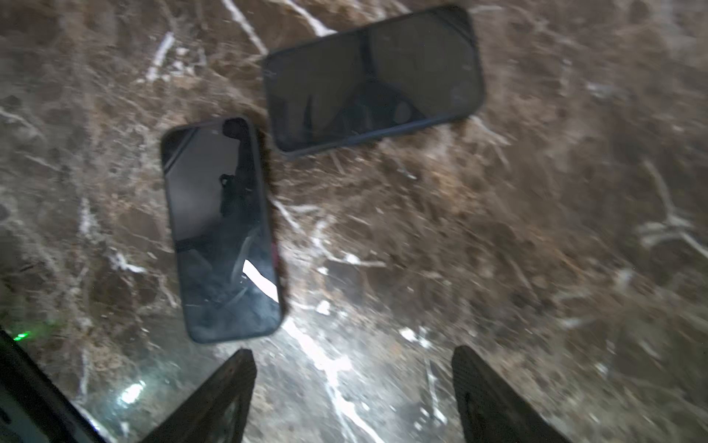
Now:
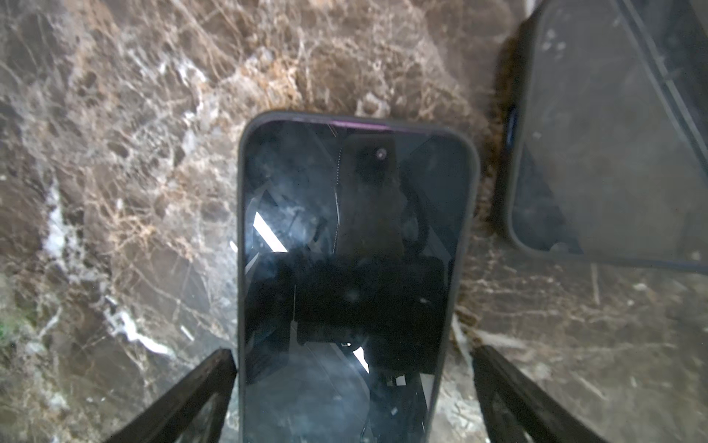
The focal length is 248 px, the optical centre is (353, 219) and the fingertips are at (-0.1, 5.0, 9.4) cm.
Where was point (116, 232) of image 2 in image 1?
[114, 210]
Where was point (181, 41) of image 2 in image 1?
[136, 117]
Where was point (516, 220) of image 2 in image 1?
[278, 142]
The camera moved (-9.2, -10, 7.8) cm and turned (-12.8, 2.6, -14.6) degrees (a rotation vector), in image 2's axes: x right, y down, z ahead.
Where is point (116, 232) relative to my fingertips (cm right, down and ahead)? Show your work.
Same point in image 1: (114, 210)
Lens distortion: small
With the camera's turn undone = (114, 210) rotated by (12.8, -2.6, 14.6) degrees = (93, 82)
Shift in y = 82 - 232 = -150 px
Pixels from centre = 82 - 219 = -137 px
Depth = (focal length * move down - pixels from centre * move ahead) / shift = (248 * (-10) - (-137) * 7.8) / (-150) = (-2480 - (-1068.6)) / (-150) = -1411.4 / (-150) = 9.4 cm
Right of the camera = (x - centre x) * depth / focal length = (116 - 353) * 9.4 / 248 = -9.0 cm
Down from the camera = (y - centre y) * depth / focal length = (232 - 219) * 9.4 / 248 = 0.5 cm
Offset = (right, down, depth) - fingertips = (-9.0, 0.5, 9.4) - (-0.1, 5.0, 9.4) = (-8.9, -4.5, 0.0) cm
Between the fingers? no
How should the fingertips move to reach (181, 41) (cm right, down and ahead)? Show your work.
Same point in image 1: (136, 117)
Lens distortion: small
With the camera's turn undone = (136, 117) rotated by (12.8, -2.6, 14.6) degrees = (125, -30)
Shift in y = -30 - 41 = -71 px
Pixels from centre = -30 - 219 = -249 px
Depth = (focal length * move down - pixels from centre * move ahead) / shift = (248 * (-10) - (-249) * 7.8) / (-71) = (-2480 - (-1942.2)) / (-71) = -537.8 / (-71) = 7.6 cm
Right of the camera: about -5.3 cm
Down from the camera: about -5.1 cm
Offset = (right, down, depth) - fingertips = (-5.3, -5.1, 7.6) - (-0.1, 5.0, 9.4) = (-5.2, -10.1, -1.8) cm
Between the fingers? no
